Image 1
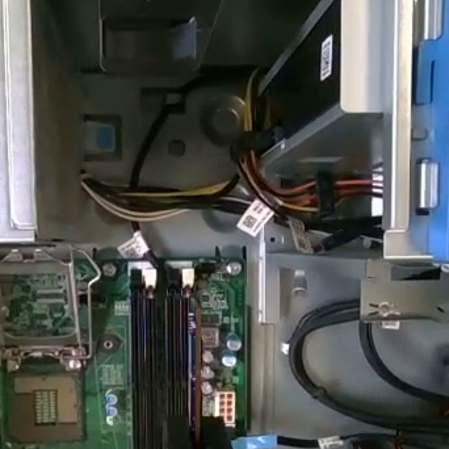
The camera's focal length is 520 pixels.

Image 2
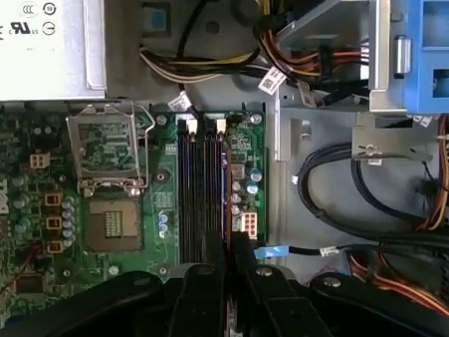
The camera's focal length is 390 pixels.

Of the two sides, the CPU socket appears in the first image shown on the left.
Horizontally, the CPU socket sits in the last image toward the left.
